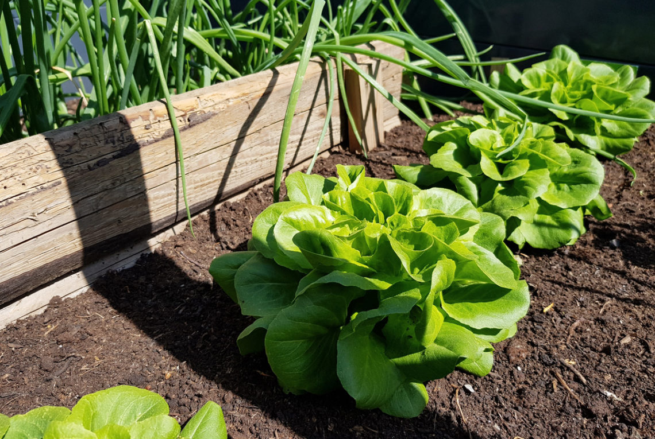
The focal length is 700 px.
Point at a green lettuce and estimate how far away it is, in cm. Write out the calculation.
Location: (372, 288)
Opposite edges: (212, 275), (527, 295)
Size in the image = √((527 - 212)² + (295 - 275)²) = 316 px
Actual size ≈ 26.0 cm
Depth = focal length × actual size / size in the image = 700 × 26.0 / 316 = 57.6 cm
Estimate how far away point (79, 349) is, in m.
0.633
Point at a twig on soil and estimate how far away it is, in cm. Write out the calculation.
Location: (458, 406)
Opposite edges: (455, 388), (464, 424)
Size in the image = √((464 - 455)² + (424 - 388)²) = 37 px
Actual size ≈ 3.1 cm
Depth = focal length × actual size / size in the image = 700 × 3.1 / 37 = 58.6 cm
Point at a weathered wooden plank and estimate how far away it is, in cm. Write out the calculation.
Location: (364, 108)
Opposite edges: (363, 63), (365, 150)
Size in the image = √((365 - 363)² + (150 - 63)²) = 87 px
Actual size ≈ 11.6 cm
Depth = focal length × actual size / size in the image = 700 × 11.6 / 87 = 93.3 cm
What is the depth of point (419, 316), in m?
0.570
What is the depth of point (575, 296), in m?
0.712
